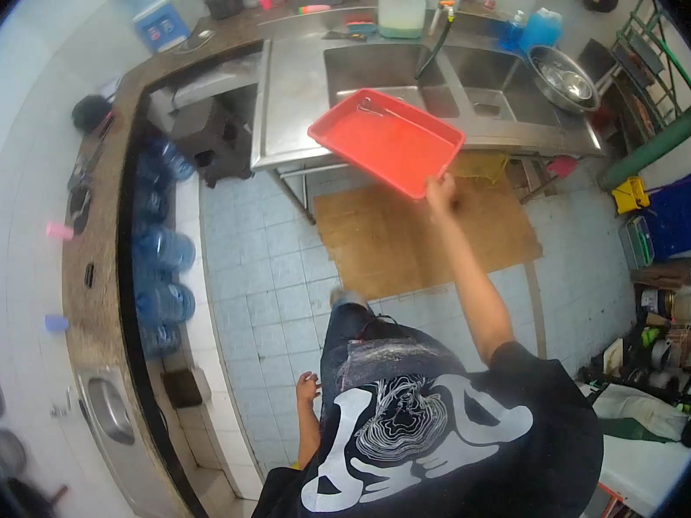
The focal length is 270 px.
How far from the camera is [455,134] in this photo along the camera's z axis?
1.977ft

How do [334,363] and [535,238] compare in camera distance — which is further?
[535,238]

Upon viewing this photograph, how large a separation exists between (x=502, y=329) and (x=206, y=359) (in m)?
1.693

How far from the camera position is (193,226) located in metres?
1.665

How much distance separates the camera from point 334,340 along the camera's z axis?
68.9 cm

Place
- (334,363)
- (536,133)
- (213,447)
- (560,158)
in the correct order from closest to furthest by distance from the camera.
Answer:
(334,363) < (536,133) < (560,158) < (213,447)

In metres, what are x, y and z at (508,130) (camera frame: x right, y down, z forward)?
(0.606, -0.469, 0.764)

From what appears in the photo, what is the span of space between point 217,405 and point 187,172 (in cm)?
170.5

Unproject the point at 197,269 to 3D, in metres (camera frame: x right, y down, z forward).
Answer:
(-0.993, 0.072, 1.593)

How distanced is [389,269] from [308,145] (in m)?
1.017

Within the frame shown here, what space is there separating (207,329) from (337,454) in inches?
61.16

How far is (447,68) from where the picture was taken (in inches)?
32.17

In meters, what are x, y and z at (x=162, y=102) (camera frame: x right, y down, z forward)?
(-1.215, -1.038, 1.219)

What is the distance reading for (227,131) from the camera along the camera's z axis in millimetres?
1540

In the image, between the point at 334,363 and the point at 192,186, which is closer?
the point at 334,363

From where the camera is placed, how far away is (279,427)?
1450mm

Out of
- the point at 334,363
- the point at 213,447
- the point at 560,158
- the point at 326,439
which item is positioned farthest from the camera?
the point at 213,447

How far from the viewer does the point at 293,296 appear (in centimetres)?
159.5

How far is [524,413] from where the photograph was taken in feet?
0.653

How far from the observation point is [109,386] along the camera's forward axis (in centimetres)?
73.9

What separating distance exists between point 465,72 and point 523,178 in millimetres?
785

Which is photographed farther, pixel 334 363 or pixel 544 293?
pixel 544 293

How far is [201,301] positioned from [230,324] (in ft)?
0.807
